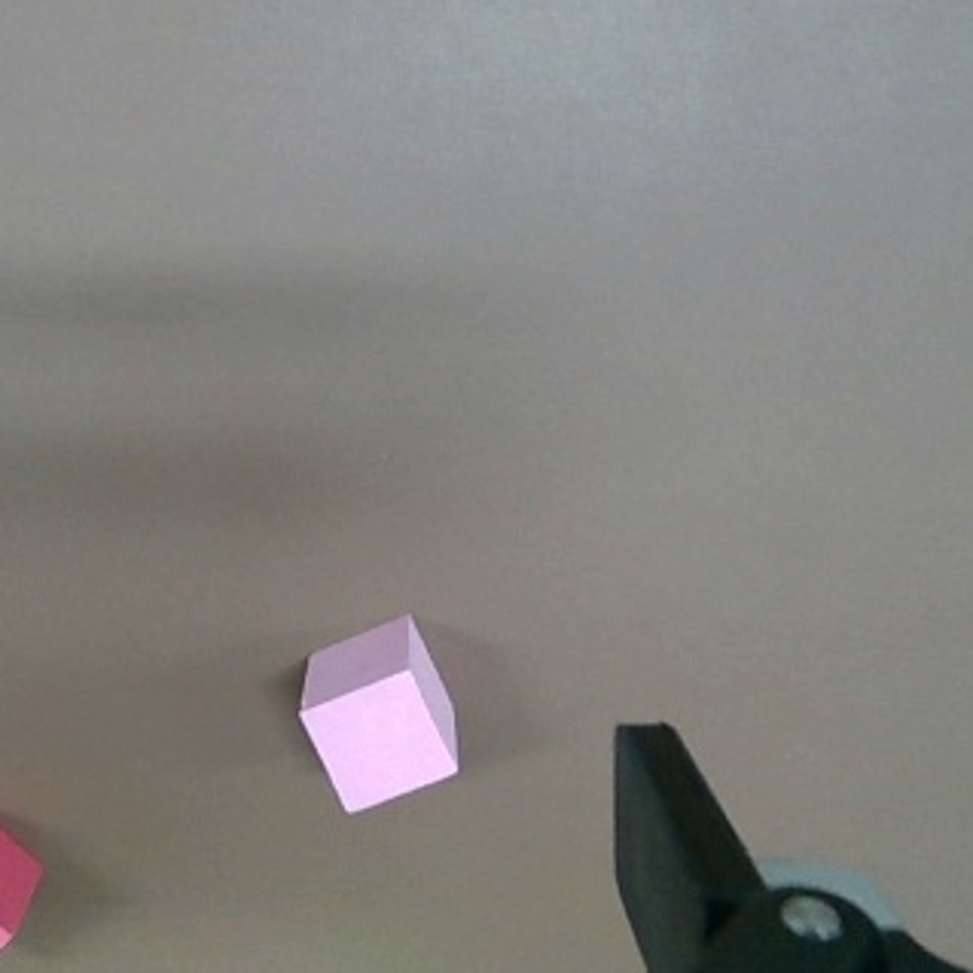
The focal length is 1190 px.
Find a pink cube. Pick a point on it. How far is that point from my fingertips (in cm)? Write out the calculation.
Where the fingertips would meet: pixel (271, 742), depth ~ 16.4 cm
Pink cube: pixel (379, 718), depth ~ 57.3 cm
Ahead = object depth - fingertip depth = 57.3 - 16.4 = 40.9 cm
Right of the fingertips ~ 2.6 cm
Down from the fingertips ~ 13.7 cm
Total distance = sqrt(ahead**2 + right**2 + down**2) = sqrt(40.9**2 + 2.6**2 + 13.7**2) = 43.2 cm
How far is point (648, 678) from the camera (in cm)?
62.9
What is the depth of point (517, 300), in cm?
60.0
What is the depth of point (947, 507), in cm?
60.7
